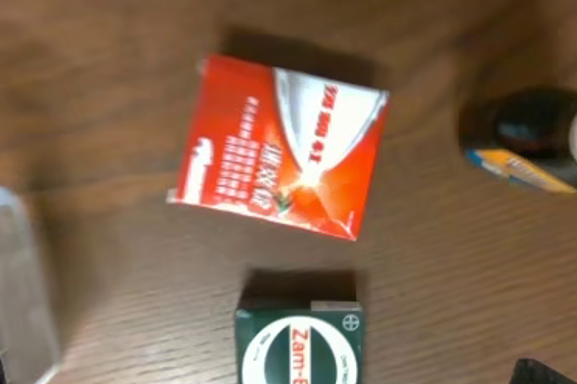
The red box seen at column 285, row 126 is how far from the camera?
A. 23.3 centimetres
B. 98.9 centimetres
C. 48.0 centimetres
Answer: A
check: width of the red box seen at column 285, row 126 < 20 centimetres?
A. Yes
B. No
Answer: A
